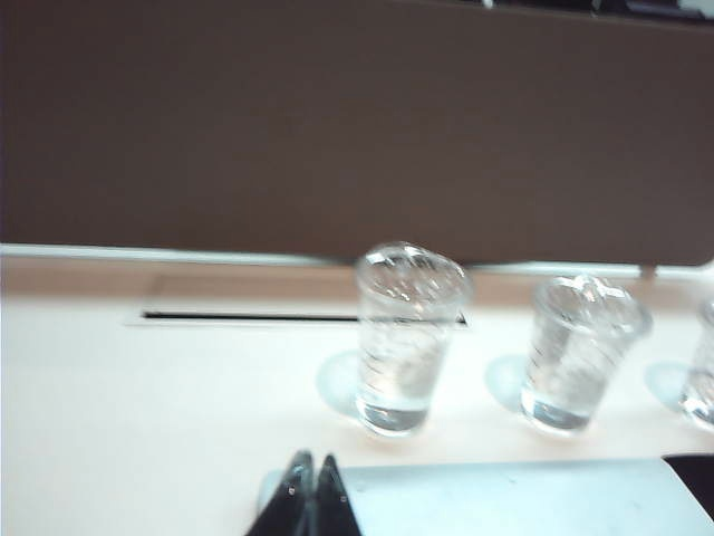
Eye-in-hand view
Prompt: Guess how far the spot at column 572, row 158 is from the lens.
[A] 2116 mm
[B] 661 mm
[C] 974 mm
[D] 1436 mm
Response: B

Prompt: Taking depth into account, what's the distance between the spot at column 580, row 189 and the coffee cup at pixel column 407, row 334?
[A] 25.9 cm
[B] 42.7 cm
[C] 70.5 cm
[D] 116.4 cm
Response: B

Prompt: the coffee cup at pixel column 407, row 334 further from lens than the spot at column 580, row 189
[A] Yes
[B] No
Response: B

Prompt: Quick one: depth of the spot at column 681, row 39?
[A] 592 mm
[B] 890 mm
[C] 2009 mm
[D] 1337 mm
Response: A

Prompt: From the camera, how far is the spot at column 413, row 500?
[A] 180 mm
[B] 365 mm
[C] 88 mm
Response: B

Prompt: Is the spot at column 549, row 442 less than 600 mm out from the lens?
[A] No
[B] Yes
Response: B

